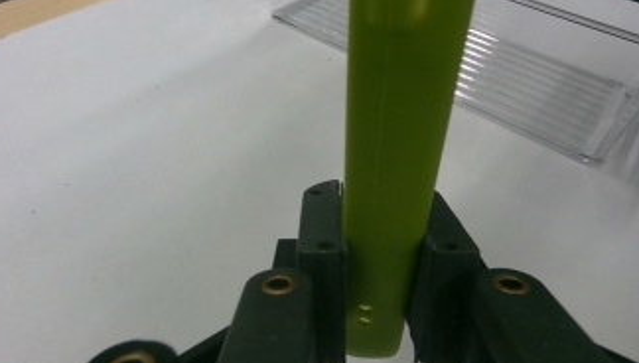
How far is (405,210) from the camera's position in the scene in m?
0.077

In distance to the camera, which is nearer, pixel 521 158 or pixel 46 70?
pixel 521 158

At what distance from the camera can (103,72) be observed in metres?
0.286

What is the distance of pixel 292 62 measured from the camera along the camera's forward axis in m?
0.304

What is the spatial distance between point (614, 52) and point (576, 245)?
15.9cm

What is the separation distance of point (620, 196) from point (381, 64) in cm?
23.0

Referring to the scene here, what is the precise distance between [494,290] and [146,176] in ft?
0.651

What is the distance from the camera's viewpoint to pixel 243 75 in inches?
11.45

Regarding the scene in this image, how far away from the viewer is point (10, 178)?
222 millimetres

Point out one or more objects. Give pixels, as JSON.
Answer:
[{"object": "clear plastic tray", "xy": [547, 60]}]

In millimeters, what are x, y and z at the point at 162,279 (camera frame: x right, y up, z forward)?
(-68, -42, 187)

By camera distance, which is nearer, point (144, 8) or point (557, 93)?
point (557, 93)

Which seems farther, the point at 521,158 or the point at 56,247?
the point at 521,158

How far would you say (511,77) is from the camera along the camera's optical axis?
0.296 m

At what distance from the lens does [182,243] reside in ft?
0.657

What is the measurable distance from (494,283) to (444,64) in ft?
0.123

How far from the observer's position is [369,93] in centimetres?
6.5

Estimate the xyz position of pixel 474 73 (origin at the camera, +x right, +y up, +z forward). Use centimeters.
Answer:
(11.0, 7.6, 30.1)
